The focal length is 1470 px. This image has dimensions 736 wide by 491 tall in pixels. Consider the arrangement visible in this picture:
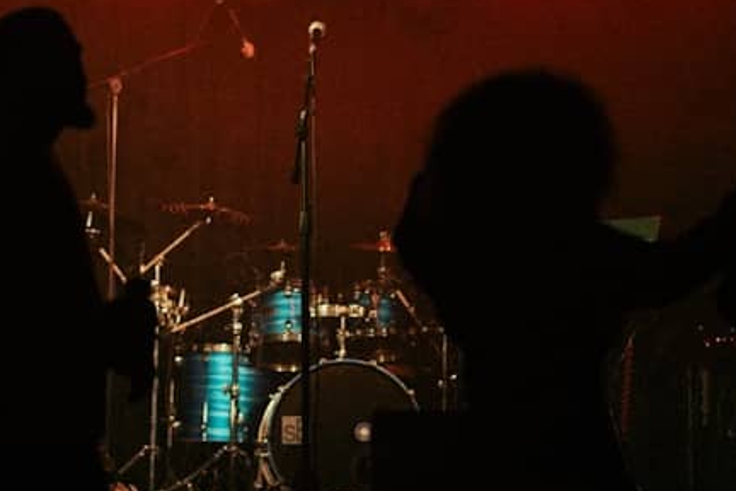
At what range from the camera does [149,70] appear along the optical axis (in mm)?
10496

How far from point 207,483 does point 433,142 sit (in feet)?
22.3

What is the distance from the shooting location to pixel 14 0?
1005cm

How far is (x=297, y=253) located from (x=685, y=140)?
3.03 m

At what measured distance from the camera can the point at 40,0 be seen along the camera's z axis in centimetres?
1013

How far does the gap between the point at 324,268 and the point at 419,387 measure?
1.76 m

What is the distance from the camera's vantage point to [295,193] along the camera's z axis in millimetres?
10640

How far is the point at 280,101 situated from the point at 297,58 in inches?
13.1

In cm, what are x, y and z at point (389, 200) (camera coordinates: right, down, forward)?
(15, -33, 1070)

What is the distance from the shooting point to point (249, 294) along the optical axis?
32.0ft

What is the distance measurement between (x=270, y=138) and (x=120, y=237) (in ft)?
4.53

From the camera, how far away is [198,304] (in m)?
10.3

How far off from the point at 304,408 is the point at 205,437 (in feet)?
9.21

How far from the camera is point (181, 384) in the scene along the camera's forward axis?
362 inches

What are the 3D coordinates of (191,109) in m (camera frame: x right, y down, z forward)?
(-1.27, -0.98, 10.60)

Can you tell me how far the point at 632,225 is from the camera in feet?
20.7

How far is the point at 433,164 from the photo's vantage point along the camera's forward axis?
2852 millimetres

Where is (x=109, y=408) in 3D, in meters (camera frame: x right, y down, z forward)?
(-1.62, 1.02, 9.23)
